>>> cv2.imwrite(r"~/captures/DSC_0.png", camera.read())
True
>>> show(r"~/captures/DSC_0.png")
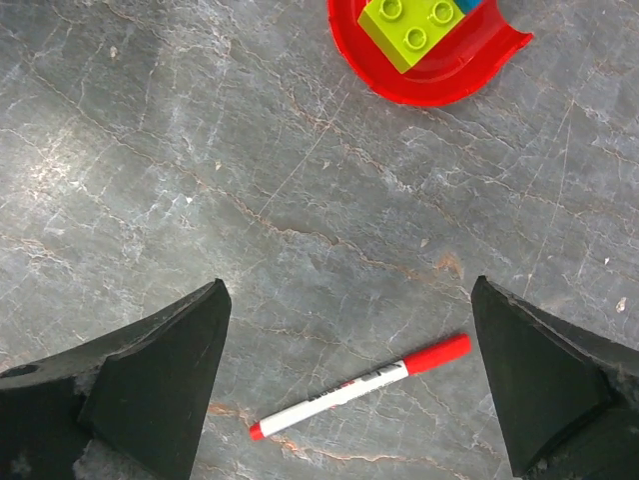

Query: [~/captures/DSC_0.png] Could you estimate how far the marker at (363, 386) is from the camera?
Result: Approximately 25.3 cm.
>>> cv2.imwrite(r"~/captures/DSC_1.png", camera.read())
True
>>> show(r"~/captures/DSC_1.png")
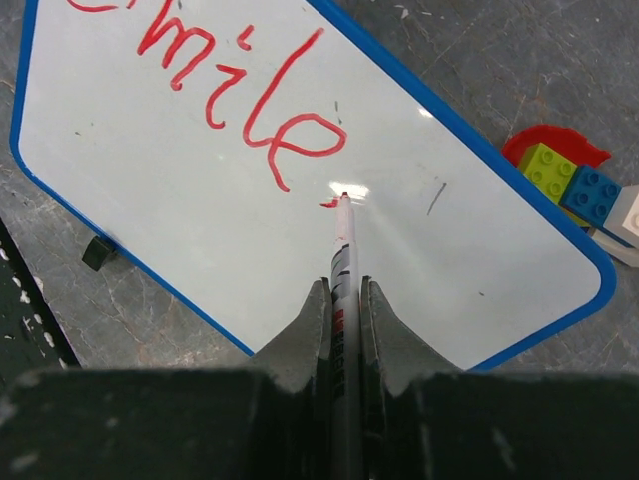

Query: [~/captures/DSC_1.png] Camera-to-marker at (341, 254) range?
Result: About 14.4 cm from the camera.
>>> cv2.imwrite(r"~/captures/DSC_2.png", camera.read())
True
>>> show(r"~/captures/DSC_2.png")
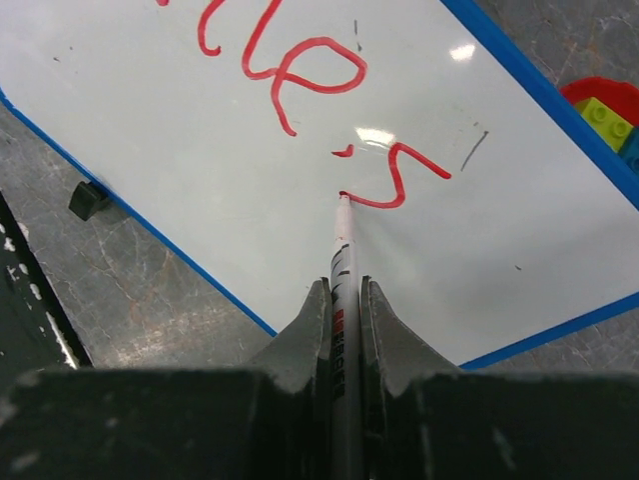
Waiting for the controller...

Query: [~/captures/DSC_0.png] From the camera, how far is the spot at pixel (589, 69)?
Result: The spot at pixel (589, 69) sits about 23.7 cm away.
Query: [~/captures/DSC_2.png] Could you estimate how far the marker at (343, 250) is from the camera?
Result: Close to 14.9 cm.
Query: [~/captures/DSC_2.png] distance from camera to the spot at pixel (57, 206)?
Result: Depth: 29.3 cm.
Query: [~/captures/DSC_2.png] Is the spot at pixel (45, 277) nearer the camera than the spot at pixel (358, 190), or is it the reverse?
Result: I'd say the spot at pixel (358, 190).
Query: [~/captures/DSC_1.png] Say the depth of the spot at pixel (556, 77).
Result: Around 33.7 cm.
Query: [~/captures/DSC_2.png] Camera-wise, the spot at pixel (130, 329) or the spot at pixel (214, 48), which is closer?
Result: The spot at pixel (214, 48) is in front.
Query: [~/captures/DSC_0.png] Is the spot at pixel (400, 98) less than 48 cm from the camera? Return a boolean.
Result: True
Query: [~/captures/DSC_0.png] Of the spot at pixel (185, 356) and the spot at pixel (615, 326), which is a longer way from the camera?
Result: The more distant is the spot at pixel (615, 326).
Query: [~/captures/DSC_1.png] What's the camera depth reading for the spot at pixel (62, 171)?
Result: The depth is 28.1 cm.
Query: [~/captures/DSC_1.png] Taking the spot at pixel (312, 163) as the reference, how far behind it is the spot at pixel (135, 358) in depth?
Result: Roughly 11.7 cm farther from the camera.
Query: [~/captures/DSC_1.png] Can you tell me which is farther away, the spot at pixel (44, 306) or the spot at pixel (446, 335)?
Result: The spot at pixel (44, 306), I'd say.
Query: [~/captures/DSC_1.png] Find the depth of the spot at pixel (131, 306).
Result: Close to 32.2 cm.
